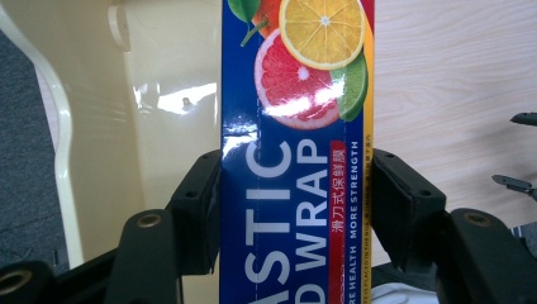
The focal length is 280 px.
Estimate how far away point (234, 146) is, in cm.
8.9
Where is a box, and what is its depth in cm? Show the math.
Position in the image: (299, 44)
Edge pixels: (222, 151), (372, 152)
Apparent size = √((372 − 222)² + (152 − 151)²) = 150 px
Physical size ≈ 5.0 cm
Distance from the camera = focal length × physical size ÷ apparent size = 280 × 5.0 ÷ 150 = 9.3 cm
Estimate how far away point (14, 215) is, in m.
0.926
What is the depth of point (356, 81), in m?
0.091
